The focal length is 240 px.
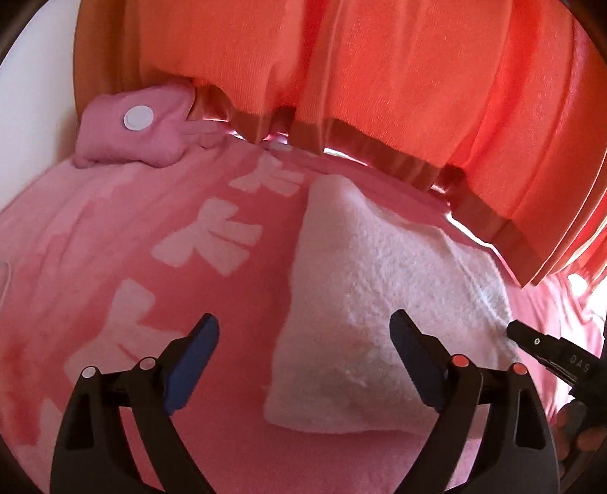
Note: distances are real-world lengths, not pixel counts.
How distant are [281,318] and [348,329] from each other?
77mm

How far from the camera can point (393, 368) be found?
0.352ft

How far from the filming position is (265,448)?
11.2 cm

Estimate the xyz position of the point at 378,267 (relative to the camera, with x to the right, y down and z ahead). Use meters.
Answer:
(0.053, 0.014, 0.159)

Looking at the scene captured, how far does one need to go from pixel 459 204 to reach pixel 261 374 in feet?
1.42

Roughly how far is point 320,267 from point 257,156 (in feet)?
0.86

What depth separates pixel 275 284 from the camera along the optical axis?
207 millimetres

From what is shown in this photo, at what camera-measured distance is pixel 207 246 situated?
218mm

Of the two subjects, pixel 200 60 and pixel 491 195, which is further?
pixel 491 195

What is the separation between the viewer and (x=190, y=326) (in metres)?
0.16

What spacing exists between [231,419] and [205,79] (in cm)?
40.6

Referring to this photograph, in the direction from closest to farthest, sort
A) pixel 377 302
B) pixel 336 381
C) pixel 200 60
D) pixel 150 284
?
pixel 336 381, pixel 377 302, pixel 150 284, pixel 200 60

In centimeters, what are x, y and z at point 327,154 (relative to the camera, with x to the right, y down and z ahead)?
(4.2, -16.5, 39.9)

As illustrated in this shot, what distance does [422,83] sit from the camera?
0.837ft

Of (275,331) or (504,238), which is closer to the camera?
(275,331)

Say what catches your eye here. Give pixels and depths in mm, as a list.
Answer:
- white knit garment [380,274]: 155 mm
- pink bed cover [111,228]: 194 mm

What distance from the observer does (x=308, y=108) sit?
1.045 feet

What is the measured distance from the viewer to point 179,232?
0.22 m
